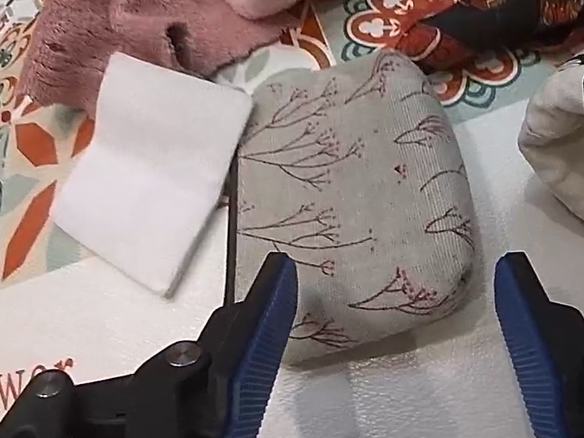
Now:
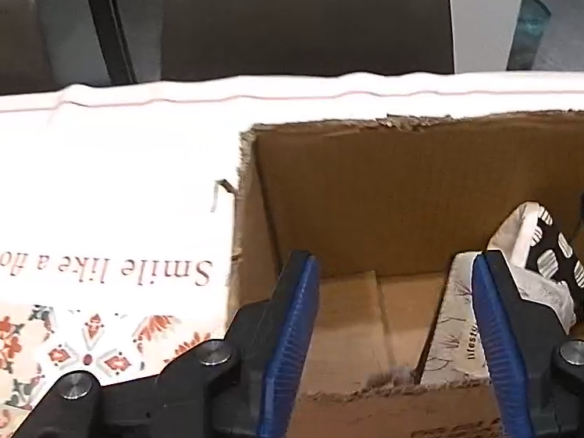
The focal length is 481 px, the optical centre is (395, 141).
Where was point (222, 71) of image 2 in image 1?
out of view
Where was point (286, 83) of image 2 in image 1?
out of view
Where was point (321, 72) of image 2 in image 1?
out of view
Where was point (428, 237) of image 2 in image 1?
out of view
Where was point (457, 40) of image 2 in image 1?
out of view
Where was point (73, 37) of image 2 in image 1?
out of view
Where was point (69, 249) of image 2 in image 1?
out of view
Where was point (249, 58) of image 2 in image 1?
out of view
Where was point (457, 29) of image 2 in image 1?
out of view
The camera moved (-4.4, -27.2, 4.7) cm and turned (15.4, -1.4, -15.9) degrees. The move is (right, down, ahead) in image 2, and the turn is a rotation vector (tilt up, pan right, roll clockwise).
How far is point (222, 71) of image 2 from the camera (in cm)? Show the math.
Same point in image 1: out of view, so can't triangulate
Depth ≈ 57.9 cm
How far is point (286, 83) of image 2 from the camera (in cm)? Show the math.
Same point in image 1: out of view, so can't triangulate
Depth ≈ 52.7 cm
